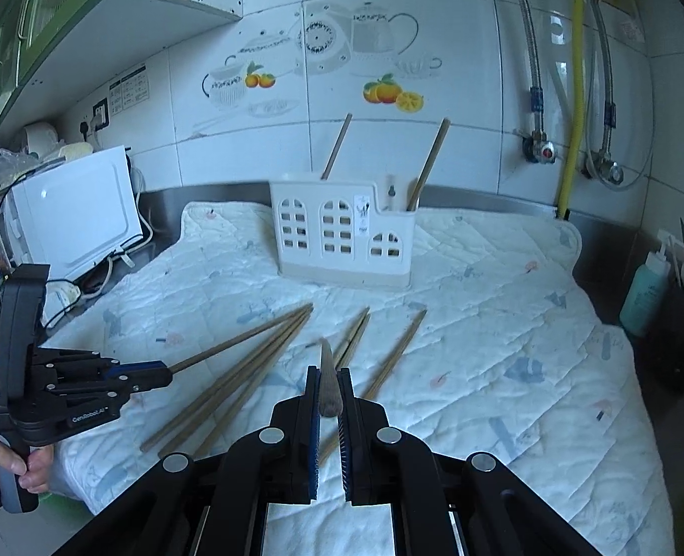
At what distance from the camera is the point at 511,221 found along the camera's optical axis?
44.4 centimetres

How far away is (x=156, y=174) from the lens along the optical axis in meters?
0.636

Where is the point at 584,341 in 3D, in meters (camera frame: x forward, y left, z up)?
(0.282, -0.295, -0.069)

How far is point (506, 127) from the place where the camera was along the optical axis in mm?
408

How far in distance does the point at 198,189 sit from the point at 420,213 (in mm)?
468

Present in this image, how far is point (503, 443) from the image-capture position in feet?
0.633

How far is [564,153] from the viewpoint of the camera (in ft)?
1.274

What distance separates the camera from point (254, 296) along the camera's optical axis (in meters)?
0.399

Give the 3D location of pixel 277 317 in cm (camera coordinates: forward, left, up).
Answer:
(35.4, 7.5, -4.6)

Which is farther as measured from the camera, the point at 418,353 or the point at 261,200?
the point at 261,200

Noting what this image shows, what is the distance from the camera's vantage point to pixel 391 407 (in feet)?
0.779

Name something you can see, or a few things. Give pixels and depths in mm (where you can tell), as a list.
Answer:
- teal bottle (643, 294)
- yellow hose (578, 108)
- white microwave (70, 219): 432 mm
- white house-shaped holder (340, 229): 387 mm

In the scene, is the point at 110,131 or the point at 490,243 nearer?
the point at 490,243

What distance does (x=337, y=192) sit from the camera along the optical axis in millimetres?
364

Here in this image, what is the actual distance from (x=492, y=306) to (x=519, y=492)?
357mm

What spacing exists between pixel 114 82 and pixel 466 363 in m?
0.984

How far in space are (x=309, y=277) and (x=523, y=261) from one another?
0.355 metres

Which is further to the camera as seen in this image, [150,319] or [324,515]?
[150,319]
